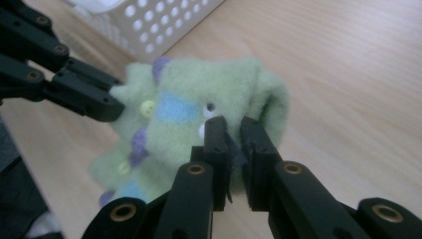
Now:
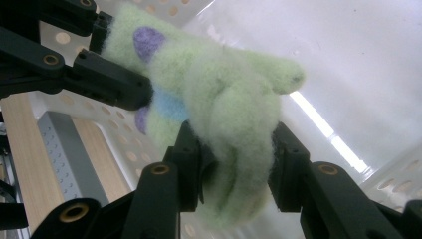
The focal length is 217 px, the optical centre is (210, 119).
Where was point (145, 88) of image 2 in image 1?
moved
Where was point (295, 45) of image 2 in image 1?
out of view
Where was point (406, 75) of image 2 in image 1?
out of view
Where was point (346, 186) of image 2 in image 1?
on the gripper
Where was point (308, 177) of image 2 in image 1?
on the gripper
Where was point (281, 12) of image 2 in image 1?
out of view
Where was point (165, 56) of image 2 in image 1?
moved
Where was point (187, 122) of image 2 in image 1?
moved
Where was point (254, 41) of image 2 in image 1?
out of view
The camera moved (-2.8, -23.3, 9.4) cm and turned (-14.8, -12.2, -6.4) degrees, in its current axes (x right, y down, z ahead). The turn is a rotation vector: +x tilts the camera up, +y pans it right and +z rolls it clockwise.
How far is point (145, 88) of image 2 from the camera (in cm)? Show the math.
Match in image 1: it moved, so can't triangulate
Depth by eye ≈ 9.0 cm
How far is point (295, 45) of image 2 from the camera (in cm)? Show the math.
Match in image 1: out of view, so can't triangulate
Depth by eye ≈ 16.9 cm
